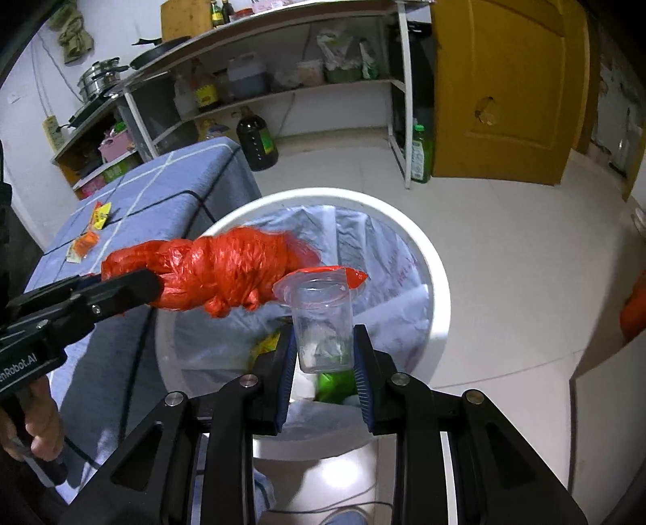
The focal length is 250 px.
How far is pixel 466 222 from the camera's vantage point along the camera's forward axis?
74.4 centimetres

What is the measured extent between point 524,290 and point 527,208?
44.9 cm

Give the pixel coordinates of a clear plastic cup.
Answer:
(321, 319)

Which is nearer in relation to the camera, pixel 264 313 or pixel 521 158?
pixel 264 313

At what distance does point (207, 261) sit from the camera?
119mm

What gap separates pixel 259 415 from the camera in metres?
0.07

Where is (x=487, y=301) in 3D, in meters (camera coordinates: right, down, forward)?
(0.446, 0.079, 0.562)

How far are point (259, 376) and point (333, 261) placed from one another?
8.70 inches

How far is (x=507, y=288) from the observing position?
0.57 metres

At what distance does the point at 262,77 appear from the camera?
79.5cm

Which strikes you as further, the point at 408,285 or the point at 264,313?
the point at 264,313

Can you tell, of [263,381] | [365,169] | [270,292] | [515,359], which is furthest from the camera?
[365,169]

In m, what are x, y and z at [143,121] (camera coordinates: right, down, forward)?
(-0.726, -0.614, 0.678)

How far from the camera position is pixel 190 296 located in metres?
0.11

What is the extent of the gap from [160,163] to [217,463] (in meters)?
0.53

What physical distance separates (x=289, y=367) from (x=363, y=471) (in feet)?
1.54

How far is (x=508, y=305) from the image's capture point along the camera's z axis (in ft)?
1.76

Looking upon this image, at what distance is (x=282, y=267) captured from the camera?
0.13 meters
